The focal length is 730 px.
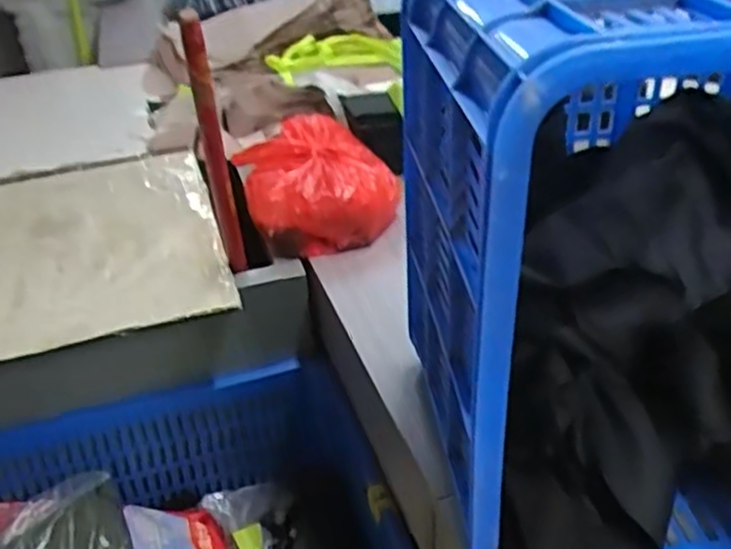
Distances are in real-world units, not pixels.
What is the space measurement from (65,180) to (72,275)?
24.9 cm

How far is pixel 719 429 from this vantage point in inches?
19.20

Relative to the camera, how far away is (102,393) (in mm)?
875

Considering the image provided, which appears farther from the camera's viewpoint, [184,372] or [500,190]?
[184,372]

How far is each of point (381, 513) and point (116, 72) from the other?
1.088 metres

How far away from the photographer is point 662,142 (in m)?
0.519

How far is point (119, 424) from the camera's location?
35.91 inches

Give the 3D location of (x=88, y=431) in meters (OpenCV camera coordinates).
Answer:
(-0.344, 0.194, 0.912)

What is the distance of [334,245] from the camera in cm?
93.6

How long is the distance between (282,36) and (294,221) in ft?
2.130

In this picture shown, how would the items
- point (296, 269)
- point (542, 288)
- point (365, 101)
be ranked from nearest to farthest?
point (542, 288), point (296, 269), point (365, 101)

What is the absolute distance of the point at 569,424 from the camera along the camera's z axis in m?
0.476

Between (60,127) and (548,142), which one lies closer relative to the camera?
(548,142)

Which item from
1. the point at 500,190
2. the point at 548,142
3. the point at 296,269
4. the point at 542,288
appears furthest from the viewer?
the point at 296,269

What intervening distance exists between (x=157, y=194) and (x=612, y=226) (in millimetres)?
724

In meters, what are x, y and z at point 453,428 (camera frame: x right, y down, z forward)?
(0.071, 0.124, 0.594)

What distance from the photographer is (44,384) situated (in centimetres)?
84.2

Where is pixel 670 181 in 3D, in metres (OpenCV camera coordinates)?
(0.214, -0.065, 0.515)

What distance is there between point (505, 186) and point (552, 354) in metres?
0.151

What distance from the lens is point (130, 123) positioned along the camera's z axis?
1.300 metres

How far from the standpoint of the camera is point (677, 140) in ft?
1.696

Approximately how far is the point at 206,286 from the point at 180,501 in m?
0.349

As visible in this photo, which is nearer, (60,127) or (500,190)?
(500,190)
